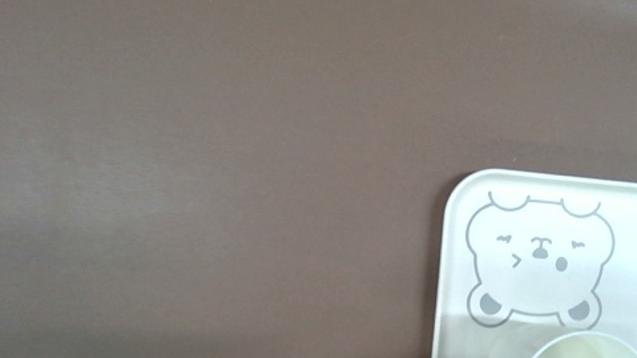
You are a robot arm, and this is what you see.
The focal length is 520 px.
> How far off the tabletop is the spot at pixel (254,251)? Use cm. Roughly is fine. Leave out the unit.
0
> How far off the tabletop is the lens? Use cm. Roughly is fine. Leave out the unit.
34
